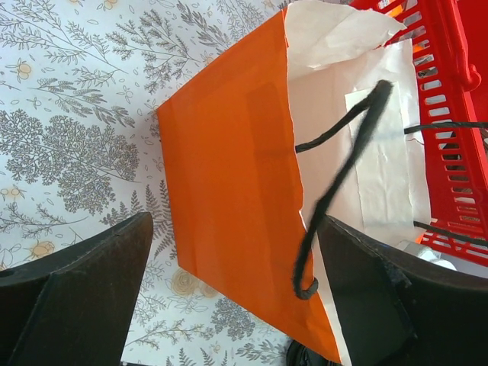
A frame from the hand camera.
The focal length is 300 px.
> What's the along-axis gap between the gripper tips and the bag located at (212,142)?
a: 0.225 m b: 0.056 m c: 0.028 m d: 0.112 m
d: 0.112 m
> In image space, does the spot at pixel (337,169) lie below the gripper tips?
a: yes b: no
b: no
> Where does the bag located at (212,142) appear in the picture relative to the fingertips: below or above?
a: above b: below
a: above
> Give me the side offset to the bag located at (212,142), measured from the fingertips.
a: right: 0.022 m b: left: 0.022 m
b: left: 0.022 m
